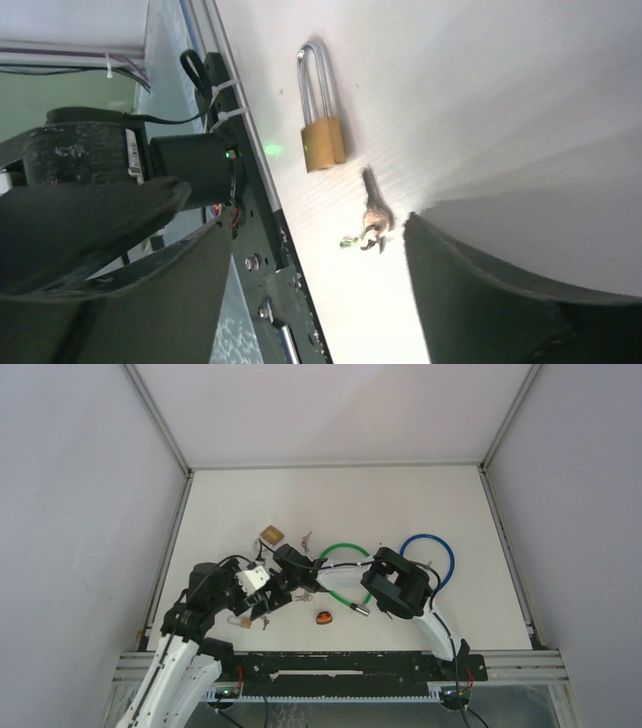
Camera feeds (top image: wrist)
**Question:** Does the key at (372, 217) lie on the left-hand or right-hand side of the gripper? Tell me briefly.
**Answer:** Relative to my fingers, the key at (372, 217) is on my right.

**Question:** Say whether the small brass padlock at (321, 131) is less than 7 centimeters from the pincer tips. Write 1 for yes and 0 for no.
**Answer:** 1

